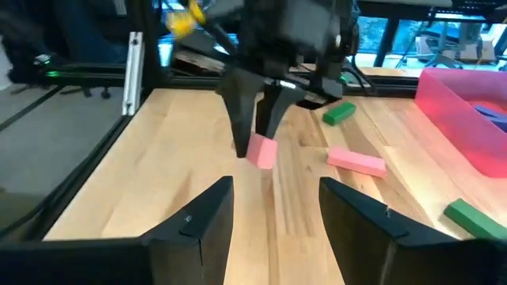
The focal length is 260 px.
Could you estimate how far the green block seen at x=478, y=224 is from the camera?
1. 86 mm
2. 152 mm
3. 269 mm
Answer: 3. 269 mm
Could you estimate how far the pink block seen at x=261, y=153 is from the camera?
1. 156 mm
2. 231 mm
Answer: 2. 231 mm
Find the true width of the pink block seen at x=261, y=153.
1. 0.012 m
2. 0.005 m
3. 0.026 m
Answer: 3. 0.026 m
